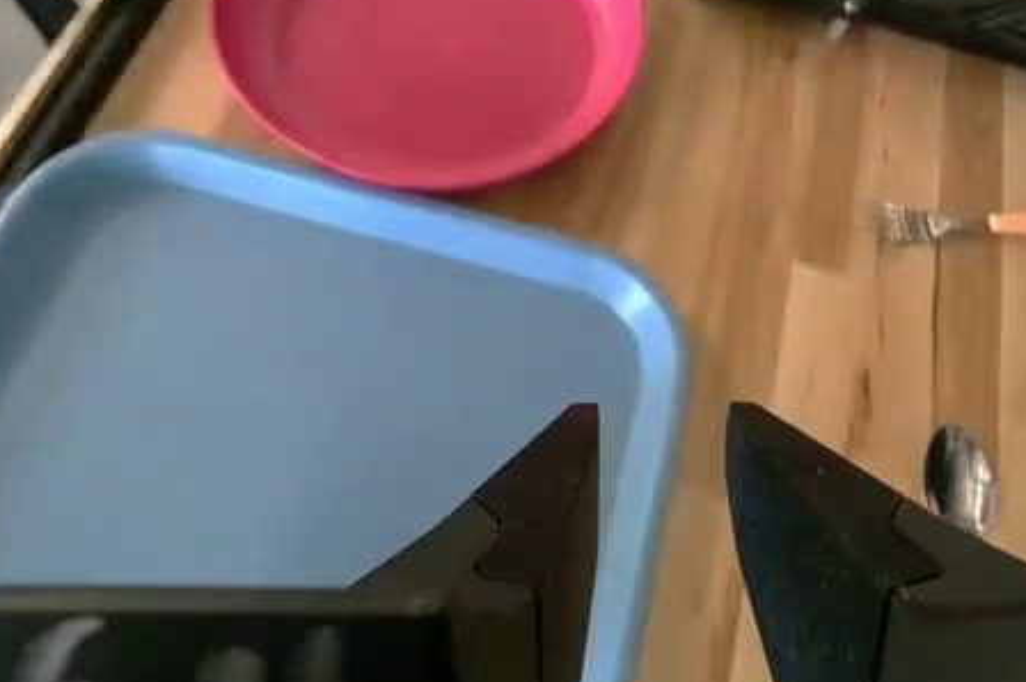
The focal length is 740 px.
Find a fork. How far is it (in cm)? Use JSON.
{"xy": [910, 225], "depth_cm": 47.0}
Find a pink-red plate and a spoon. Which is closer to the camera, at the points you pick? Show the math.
Pink-red plate: pixel (427, 14), depth: about 47.6 cm
Spoon: pixel (956, 465), depth: about 39.1 cm
Compare the depths: 39.1 < 47.6
Answer: spoon
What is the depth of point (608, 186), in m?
0.449
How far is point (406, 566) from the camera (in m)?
0.061
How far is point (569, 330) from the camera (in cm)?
40.7
